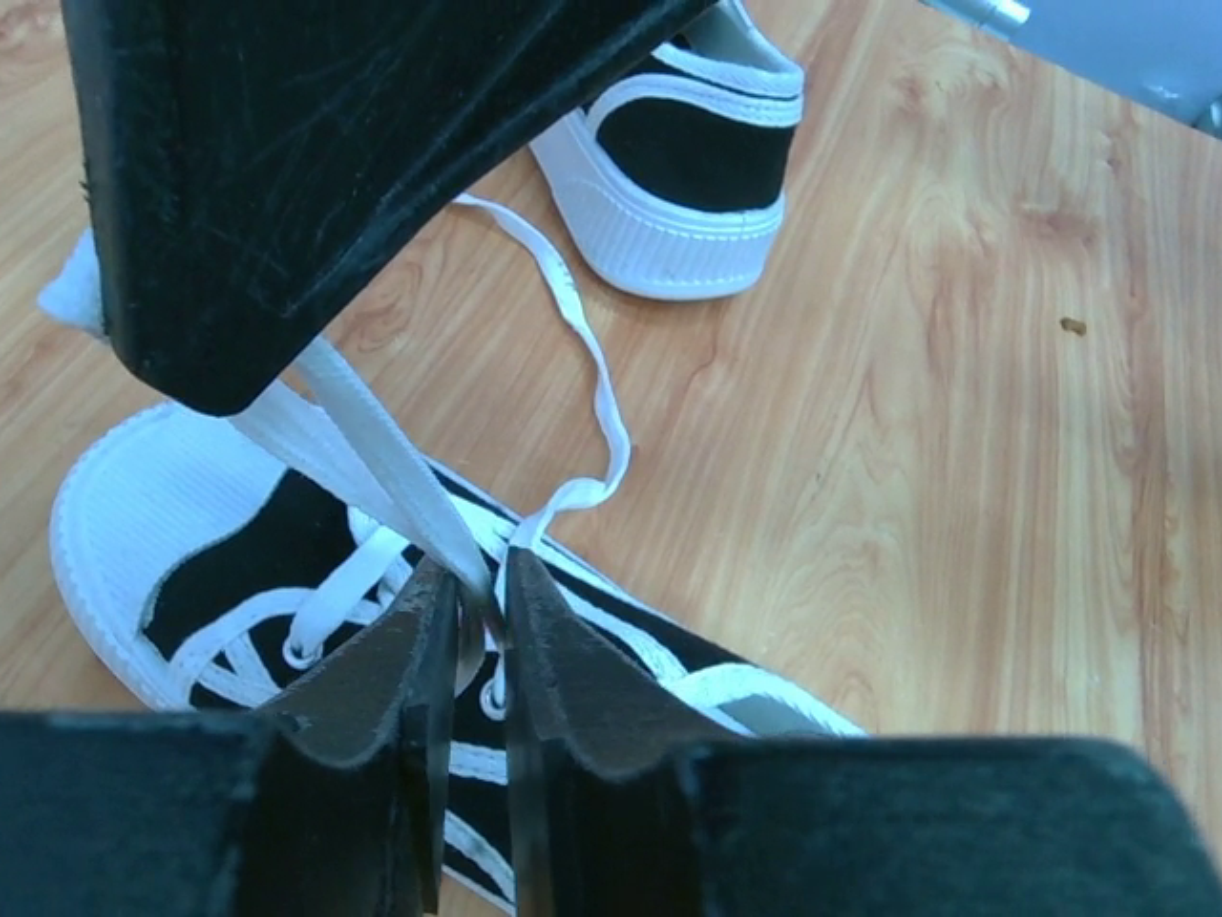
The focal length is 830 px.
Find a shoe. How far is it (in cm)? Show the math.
Position in the image: (663, 157)
Edges: (585, 255), (802, 93)
Apparent size = √((802 - 585)² + (255 - 93)²) = 271 px
Physical size ≈ 9.0 cm
Distance from the camera = focal length · physical size / apparent size = 830 · 9.0 / 271 = 27.6 cm
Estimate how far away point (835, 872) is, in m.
0.03
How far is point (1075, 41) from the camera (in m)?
0.55
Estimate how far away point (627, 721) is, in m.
0.08
